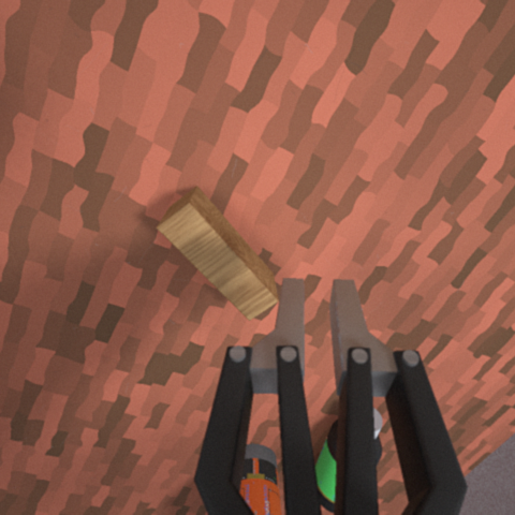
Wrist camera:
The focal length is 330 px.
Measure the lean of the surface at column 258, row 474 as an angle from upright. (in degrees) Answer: around 0 deg
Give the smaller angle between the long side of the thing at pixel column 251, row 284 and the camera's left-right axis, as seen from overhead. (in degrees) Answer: around 53 deg
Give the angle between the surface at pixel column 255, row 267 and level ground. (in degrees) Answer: around 89 deg
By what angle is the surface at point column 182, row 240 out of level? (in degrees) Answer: around 0 deg
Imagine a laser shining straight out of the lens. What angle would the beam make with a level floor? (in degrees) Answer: around 63 deg
